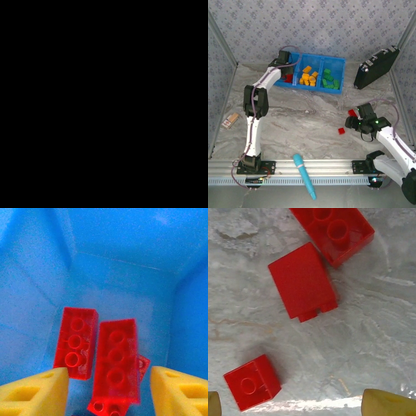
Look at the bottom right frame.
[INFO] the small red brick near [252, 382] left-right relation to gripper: left
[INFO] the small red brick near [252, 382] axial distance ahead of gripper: 5.8 cm
